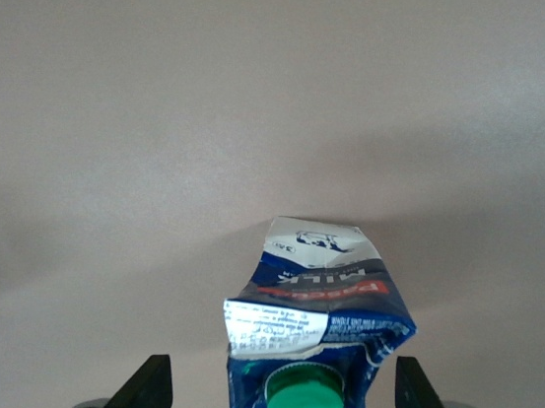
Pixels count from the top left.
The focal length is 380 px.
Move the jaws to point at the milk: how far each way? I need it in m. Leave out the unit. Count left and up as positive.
(-0.013, +0.039)
